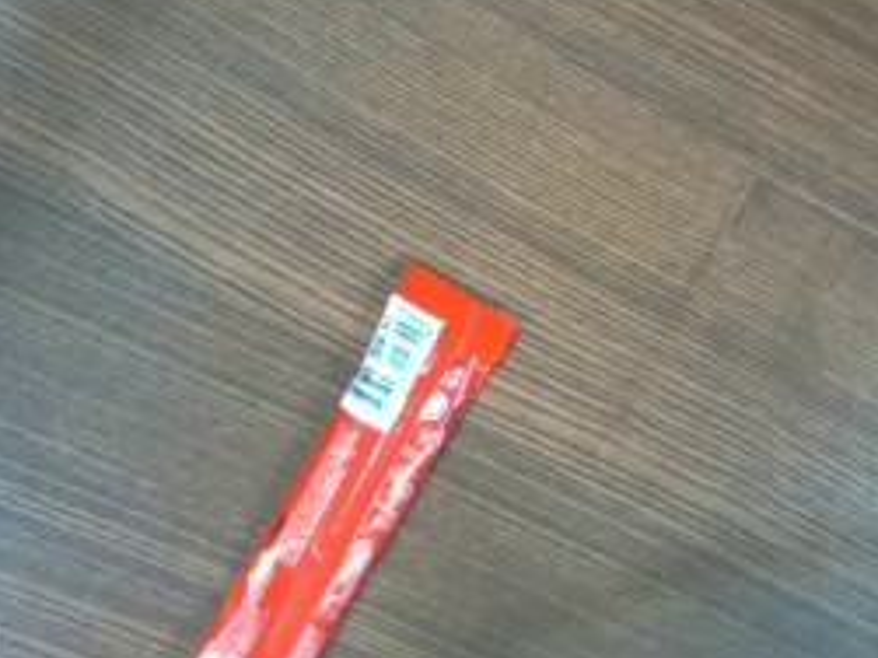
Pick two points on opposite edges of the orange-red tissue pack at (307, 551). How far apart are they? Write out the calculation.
Real size ≈ 2.7 cm
Edges: (271, 530), (359, 581)
Apparent size = √((359 − 271)² + (581 − 530)²) = 102 px
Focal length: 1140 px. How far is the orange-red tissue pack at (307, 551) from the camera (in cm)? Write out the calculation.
Depth = focal length × real size / apparent size = 1140 × 2.7 / 102 = 30.2 cm
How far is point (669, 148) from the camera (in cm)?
32.9
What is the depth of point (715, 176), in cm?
33.2
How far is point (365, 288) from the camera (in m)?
0.310
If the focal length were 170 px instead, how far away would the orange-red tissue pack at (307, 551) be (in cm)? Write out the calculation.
Depth = focal length × real size / apparent size = 170 × 2.7 / 102 = 4.5 cm
